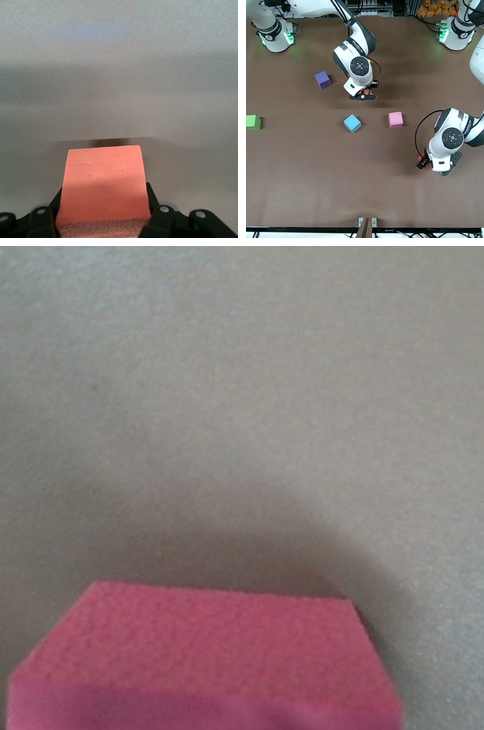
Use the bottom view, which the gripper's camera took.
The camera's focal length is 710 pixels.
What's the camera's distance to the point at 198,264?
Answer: Roughly 15.6 cm from the viewpoint.
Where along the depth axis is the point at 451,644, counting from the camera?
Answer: Approximately 16.3 cm.
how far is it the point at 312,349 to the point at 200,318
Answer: Close to 2.5 cm.
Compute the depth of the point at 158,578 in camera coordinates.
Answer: The point at 158,578 sits about 16.3 cm away.
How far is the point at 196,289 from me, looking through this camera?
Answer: I'd estimate 15.6 cm.
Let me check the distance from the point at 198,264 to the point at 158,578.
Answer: 7.0 cm or so.
